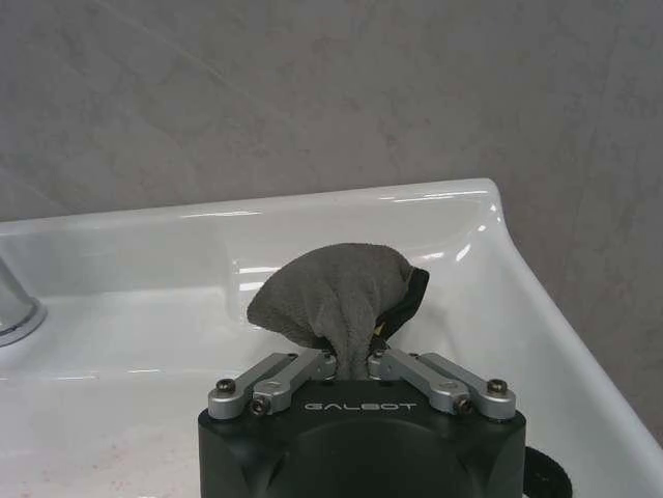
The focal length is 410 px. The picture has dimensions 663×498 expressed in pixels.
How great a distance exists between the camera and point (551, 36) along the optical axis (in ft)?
0.887

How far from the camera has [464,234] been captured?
29.9 cm

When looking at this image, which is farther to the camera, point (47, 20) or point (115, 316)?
point (115, 316)

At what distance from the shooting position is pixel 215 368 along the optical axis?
0.282m

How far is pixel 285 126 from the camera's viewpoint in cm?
30.4

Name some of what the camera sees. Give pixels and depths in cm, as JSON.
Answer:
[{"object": "dark grey towel", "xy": [337, 296], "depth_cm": 19.4}]

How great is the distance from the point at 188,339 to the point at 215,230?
0.287ft

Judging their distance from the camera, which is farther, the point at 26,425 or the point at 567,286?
the point at 567,286

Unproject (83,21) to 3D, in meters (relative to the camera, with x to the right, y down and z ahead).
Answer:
(-0.164, -0.156, 0.271)

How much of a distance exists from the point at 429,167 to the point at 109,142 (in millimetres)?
252

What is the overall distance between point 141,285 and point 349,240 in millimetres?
183

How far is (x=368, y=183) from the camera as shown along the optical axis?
327mm

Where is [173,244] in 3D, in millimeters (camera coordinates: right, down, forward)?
(-124, -6, 329)

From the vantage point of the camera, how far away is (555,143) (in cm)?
30.6

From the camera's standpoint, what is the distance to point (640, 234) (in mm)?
344

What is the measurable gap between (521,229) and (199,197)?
274mm

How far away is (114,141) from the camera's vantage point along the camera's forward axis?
313 mm
